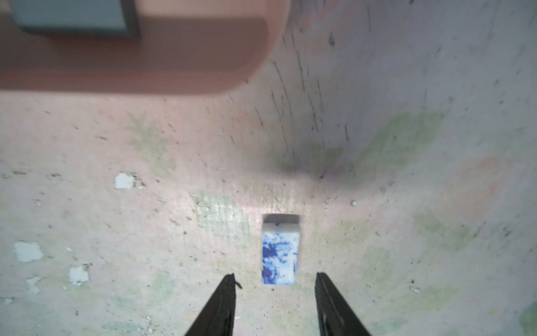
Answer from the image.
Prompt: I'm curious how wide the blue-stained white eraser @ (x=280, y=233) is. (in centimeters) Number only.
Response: 2.4

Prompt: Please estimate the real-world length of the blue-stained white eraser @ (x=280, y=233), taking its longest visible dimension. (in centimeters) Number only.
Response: 4.5

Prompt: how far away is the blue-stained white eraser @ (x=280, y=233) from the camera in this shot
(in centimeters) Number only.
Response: 12.2

